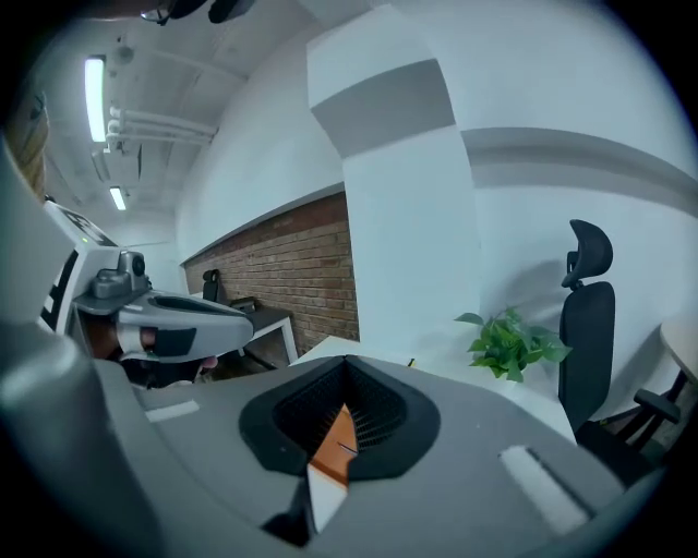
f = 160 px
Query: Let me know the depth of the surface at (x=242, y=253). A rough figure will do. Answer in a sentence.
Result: From where the picture was taken, the surface at (x=242, y=253) is about 143 centimeters away.
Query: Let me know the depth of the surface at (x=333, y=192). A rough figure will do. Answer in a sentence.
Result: From where the picture was taken, the surface at (x=333, y=192) is about 74 centimeters away.
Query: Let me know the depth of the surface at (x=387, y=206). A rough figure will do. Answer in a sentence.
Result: From where the picture was taken, the surface at (x=387, y=206) is about 50 centimeters away.
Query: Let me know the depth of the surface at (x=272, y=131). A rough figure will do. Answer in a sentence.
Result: From where the picture was taken, the surface at (x=272, y=131) is about 79 centimeters away.
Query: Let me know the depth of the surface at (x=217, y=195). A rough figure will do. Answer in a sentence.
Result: From where the picture was taken, the surface at (x=217, y=195) is about 128 centimeters away.
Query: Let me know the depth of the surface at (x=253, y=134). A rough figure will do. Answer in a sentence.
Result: From where the picture was taken, the surface at (x=253, y=134) is about 89 centimeters away.
